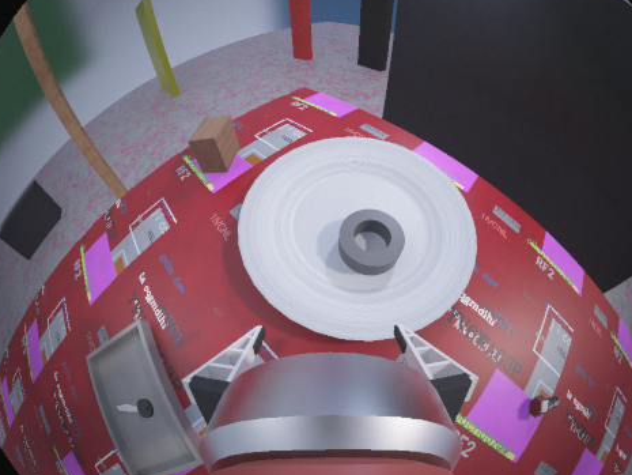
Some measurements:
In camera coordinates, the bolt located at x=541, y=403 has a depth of 10.4 centimetres.
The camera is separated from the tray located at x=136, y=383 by 14.9 centimetres.
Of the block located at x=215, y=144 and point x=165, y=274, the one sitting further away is the block located at x=215, y=144.
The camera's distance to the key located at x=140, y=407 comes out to 13.4 centimetres.
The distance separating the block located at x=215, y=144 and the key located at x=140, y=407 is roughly 27.8 centimetres.
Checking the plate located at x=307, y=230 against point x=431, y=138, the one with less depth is the plate located at x=307, y=230.
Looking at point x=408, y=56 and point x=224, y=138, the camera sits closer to point x=224, y=138.
